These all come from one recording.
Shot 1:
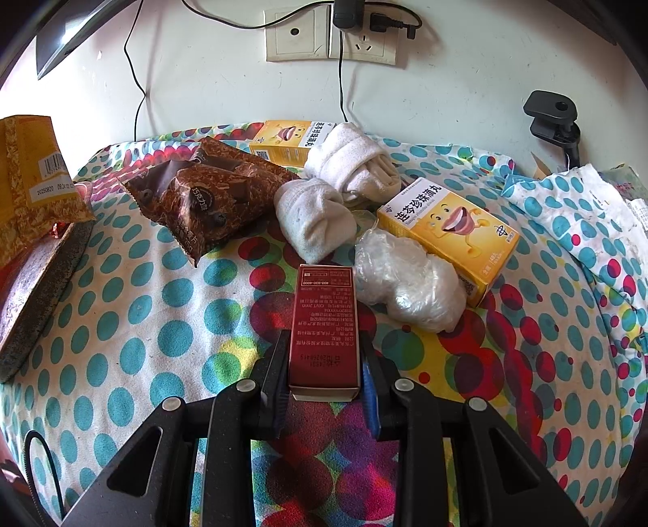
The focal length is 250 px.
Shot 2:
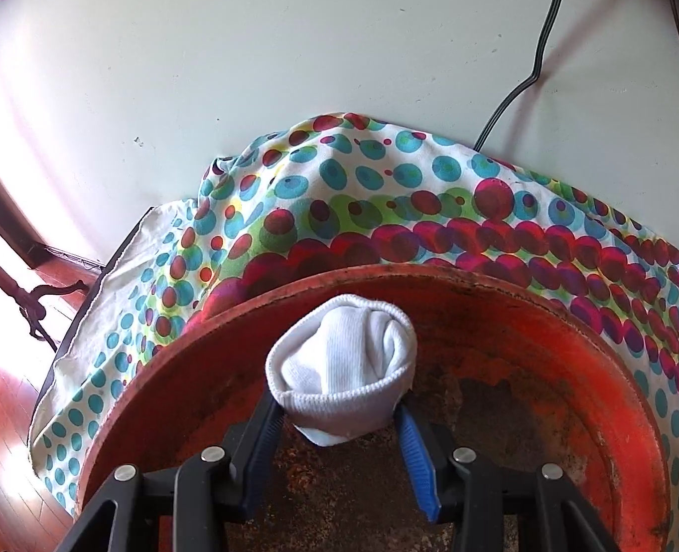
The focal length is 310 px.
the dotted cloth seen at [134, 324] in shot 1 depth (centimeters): 13
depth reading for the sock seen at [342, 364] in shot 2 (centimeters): 10
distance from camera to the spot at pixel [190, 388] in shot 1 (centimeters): 11
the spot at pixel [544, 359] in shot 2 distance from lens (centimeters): 14
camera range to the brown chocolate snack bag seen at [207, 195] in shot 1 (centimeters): 14
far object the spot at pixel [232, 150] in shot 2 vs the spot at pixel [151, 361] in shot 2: spot at pixel [232, 150] in shot 2
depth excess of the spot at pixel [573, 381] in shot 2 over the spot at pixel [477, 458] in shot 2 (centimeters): 7
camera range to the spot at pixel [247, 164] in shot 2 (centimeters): 26
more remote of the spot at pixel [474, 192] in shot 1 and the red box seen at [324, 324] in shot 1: spot at pixel [474, 192] in shot 1
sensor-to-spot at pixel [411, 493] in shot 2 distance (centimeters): 11
